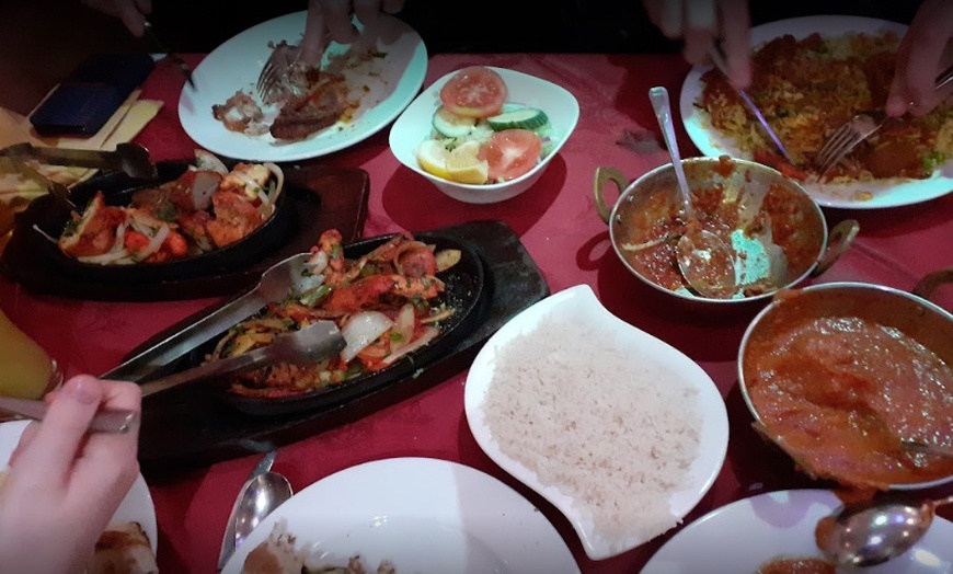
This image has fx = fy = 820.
<question>How much more remote from the camera is the metal curry bowl seen at (x=730, y=213) than the white oval bowl of rice seen at (x=604, y=429)? Use inches. No need to be exact. Just the number.</question>
<answer>4</answer>
<question>Looking at this photo, what's the depth of the black cast iron sizzling platter seen at (x=244, y=434)? Use inches. No need to be exact. Just the number.</question>
<answer>22</answer>
<question>For the metal tongs seen at (x=220, y=319) and the spot at pixel (x=941, y=395), whose distance to the camera is larger?</question>
<answer>metal tongs seen at (x=220, y=319)</answer>
<question>How far into the scene is the spot at pixel (x=11, y=25), counting from the camera? Use inches. No need to be exact. Just the number.</question>
<answer>33</answer>
<question>What's the camera depth reading for the spot at pixel (x=256, y=150)? Use inches. No need to be exact. Just the number.</question>
<answer>31</answer>
<question>distance camera the spot at pixel (x=577, y=270)
Use inches. No need to be exact. Just the number.</question>
<answer>26</answer>
<question>If I drew a straight line from the metal tongs seen at (x=220, y=319) to the metal curry bowl seen at (x=730, y=213), how long would it be? Use inches. No need to be exact. Just the number.</question>
<answer>16</answer>
